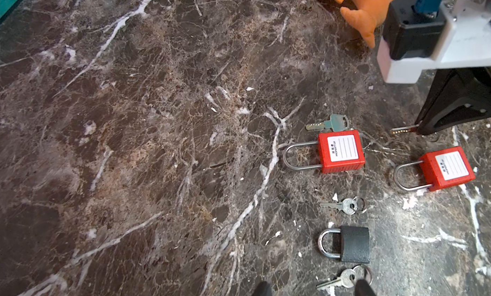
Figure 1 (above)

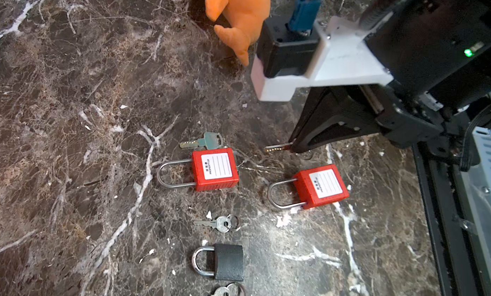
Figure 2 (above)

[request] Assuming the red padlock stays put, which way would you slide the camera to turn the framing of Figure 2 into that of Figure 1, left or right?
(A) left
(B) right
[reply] (A) left
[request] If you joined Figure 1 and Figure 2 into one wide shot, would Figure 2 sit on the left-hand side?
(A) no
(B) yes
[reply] (A) no
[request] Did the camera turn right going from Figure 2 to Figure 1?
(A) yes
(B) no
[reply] (B) no
